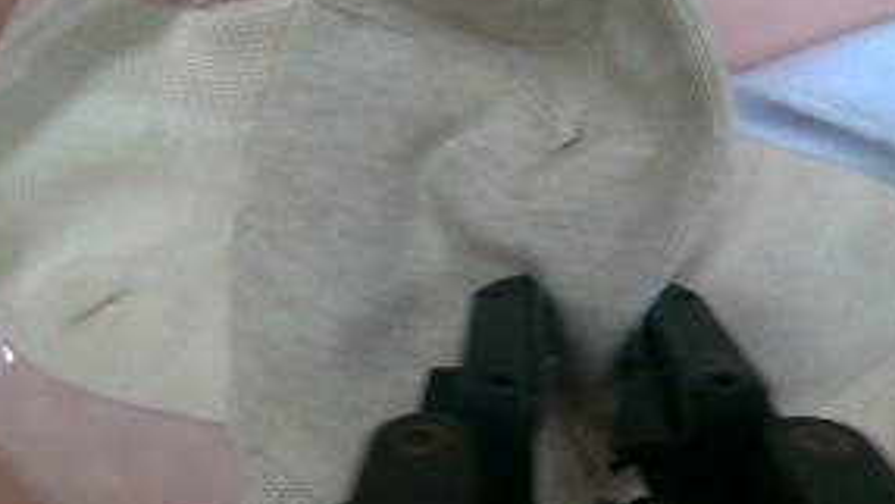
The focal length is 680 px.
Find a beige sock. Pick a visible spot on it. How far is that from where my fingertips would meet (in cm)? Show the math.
Where the fingertips would meet: at (583, 346), depth ≈ 11.4 cm
Beige sock: at (117, 104), depth ≈ 11.4 cm
Ahead = object depth - fingertip depth = 11.4 - 11.4 = 0.0 cm
Right of the fingertips ≈ -7.9 cm
Down from the fingertips ≈ -4.1 cm
Straight-line distance = √(ahead² + right² + down²) = √(0.0² + (-7.9)² + (-4.1)²) = 8.9 cm
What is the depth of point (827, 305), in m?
0.106
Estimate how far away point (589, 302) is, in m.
0.089
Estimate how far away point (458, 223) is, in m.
0.092
